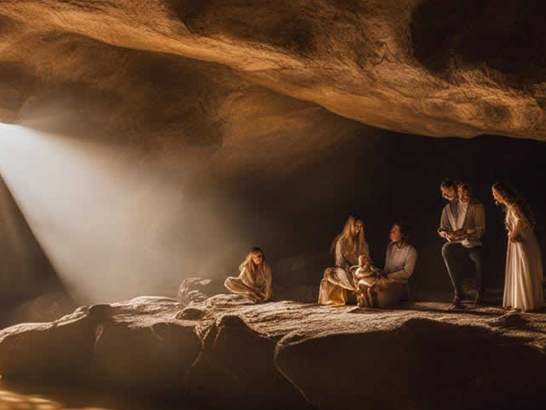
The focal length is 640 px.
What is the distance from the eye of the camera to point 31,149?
13.2 meters

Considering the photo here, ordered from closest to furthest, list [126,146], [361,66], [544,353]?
1. [544,353]
2. [361,66]
3. [126,146]

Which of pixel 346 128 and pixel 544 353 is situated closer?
pixel 544 353

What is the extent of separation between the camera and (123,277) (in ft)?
45.1

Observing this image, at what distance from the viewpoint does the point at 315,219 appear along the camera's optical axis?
47.8ft

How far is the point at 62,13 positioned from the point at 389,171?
9.09m

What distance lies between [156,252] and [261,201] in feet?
8.27

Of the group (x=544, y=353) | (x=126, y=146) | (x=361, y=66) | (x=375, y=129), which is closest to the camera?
(x=544, y=353)

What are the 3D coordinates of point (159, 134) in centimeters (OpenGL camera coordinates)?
(-199, 124, -1119)

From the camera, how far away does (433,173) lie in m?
14.6

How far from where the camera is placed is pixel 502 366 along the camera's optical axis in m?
6.16

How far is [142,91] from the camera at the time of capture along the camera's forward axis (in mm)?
10607

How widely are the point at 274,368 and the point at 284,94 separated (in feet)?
16.3

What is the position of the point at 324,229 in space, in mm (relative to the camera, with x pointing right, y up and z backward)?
(1140, -539, -14536)

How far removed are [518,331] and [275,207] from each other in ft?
27.0

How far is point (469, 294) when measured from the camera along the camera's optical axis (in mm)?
8694

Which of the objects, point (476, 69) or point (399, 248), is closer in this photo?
point (476, 69)

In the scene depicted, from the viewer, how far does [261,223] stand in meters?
14.0

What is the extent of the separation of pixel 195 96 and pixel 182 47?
3013mm

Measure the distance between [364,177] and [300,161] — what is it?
6.75 feet

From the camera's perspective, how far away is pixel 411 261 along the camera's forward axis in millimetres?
8203

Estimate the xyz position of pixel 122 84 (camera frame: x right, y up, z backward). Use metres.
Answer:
(-2.49, 2.00, -10.48)

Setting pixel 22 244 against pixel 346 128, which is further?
pixel 22 244
